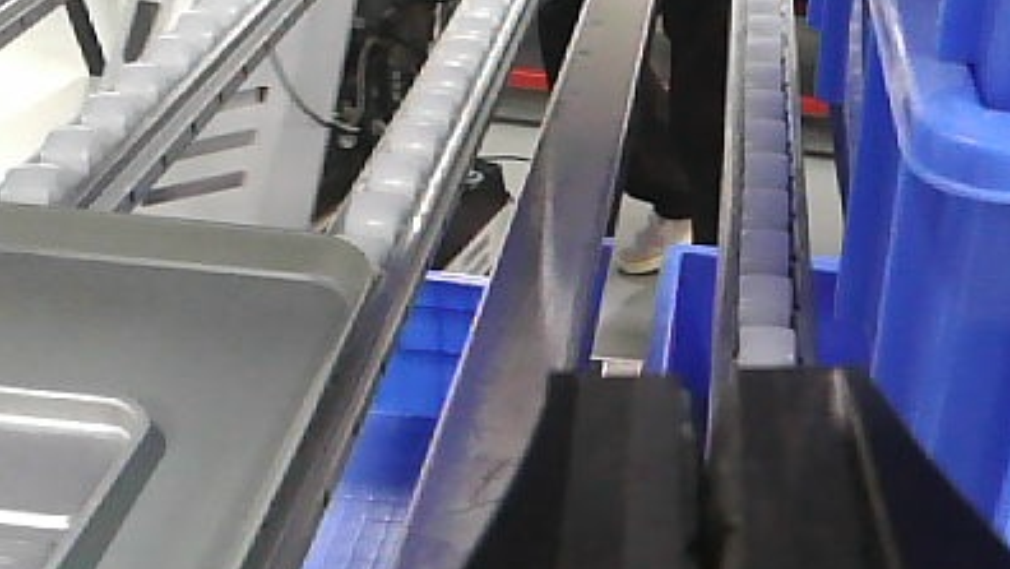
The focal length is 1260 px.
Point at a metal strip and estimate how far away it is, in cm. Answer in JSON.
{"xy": [534, 320], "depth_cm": 46.1}
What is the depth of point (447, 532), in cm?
39.4
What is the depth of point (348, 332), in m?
0.434
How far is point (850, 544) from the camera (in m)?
0.086
